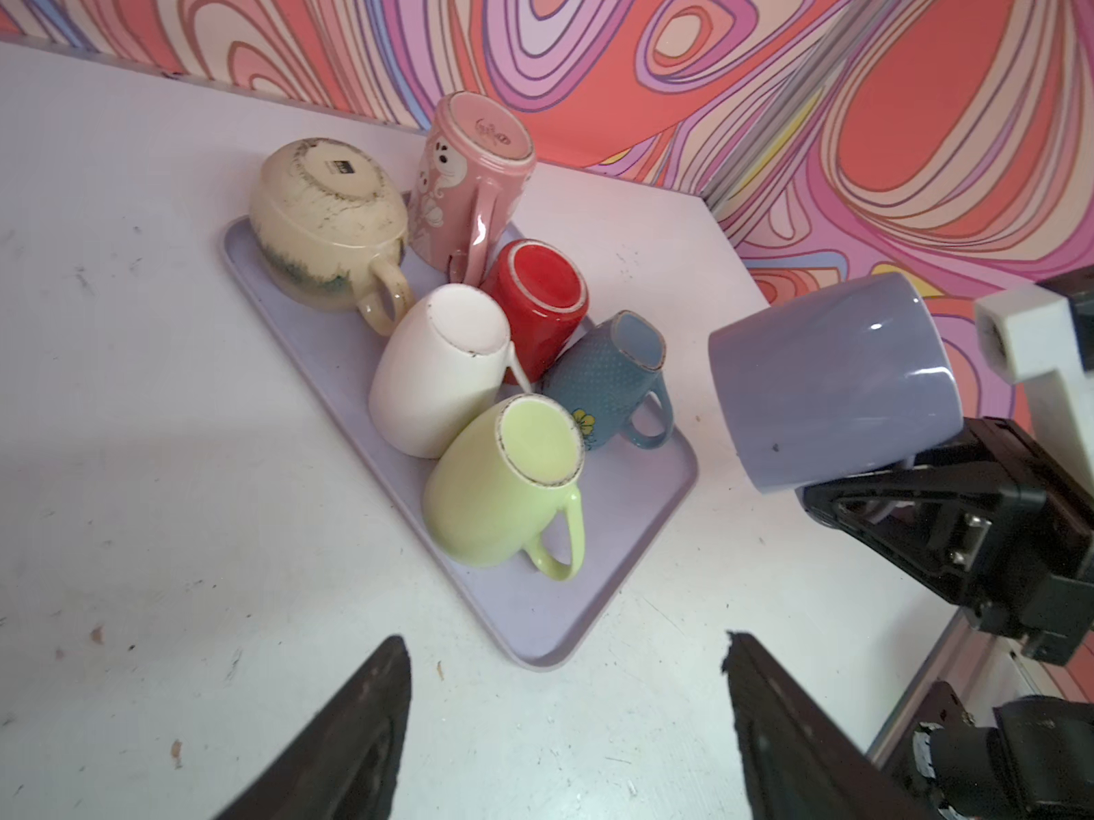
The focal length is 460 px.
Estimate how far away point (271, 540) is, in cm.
26.6
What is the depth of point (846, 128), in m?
0.701
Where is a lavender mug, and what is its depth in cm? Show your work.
Pixel: (832, 376)
Endpoints: (805, 295), (864, 471)
Apparent span = √((864 - 805)² + (471 - 295)²) = 186 px
True span ≈ 7.9 cm
Depth = focal length × true span / apparent span = 460 × 7.9 / 186 = 19.5 cm
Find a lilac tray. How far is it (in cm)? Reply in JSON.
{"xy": [548, 617], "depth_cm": 32.3}
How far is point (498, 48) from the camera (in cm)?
51.9
